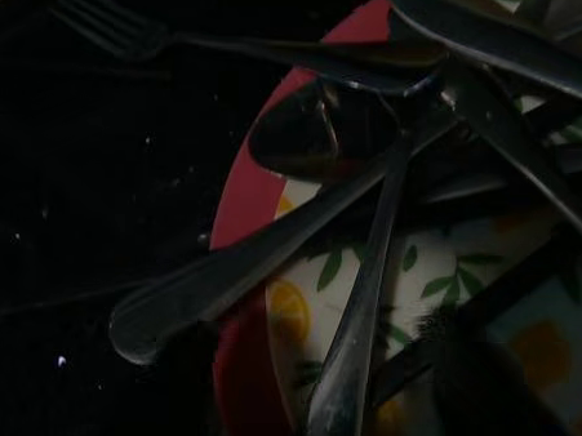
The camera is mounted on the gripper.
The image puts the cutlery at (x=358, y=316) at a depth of 10 cm.
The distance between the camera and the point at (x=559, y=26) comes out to 14 cm.
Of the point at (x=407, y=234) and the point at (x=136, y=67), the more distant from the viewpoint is the point at (x=136, y=67).
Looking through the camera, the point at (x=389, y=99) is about 14 cm away.
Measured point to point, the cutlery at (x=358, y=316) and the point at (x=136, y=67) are 16 cm apart.
